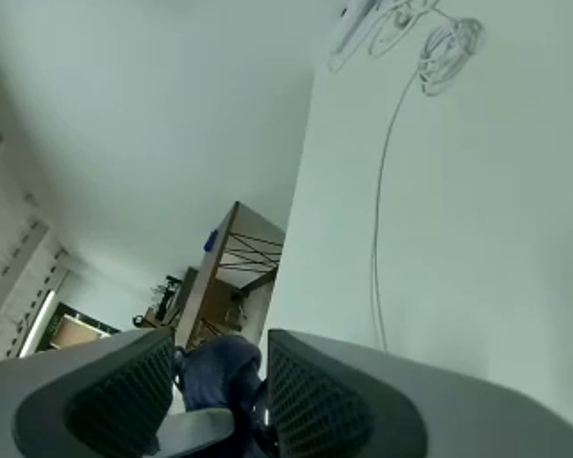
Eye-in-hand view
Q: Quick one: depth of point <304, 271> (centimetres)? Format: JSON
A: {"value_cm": 41.5}
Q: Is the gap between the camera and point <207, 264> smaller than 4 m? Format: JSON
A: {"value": true}
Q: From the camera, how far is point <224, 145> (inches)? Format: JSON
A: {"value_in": 44.8}
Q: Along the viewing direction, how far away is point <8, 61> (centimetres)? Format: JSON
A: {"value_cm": 76.1}
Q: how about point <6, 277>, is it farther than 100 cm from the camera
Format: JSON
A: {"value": true}
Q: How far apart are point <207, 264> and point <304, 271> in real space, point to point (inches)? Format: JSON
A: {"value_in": 48.4}
